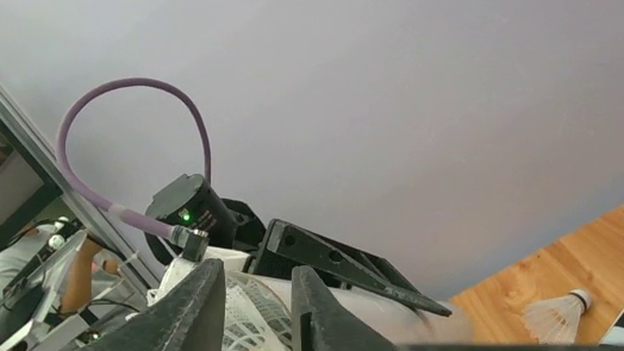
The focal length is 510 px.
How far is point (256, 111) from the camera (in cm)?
75.4
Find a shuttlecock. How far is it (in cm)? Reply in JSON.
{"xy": [550, 318], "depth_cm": 59.4}
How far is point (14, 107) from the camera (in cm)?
77.1
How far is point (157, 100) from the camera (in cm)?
75.7
